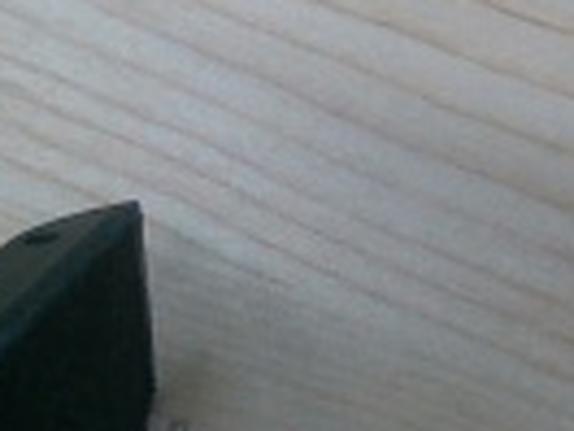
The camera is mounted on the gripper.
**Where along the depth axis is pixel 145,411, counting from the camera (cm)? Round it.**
Roughly 10 cm.

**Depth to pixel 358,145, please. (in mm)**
Roughly 118 mm.

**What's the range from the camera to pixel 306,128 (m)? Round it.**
Roughly 0.12 m.

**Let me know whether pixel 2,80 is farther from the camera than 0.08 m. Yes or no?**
Yes.

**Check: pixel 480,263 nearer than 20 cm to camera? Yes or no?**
Yes.

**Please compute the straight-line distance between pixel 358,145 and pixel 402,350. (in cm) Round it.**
Roughly 3 cm.

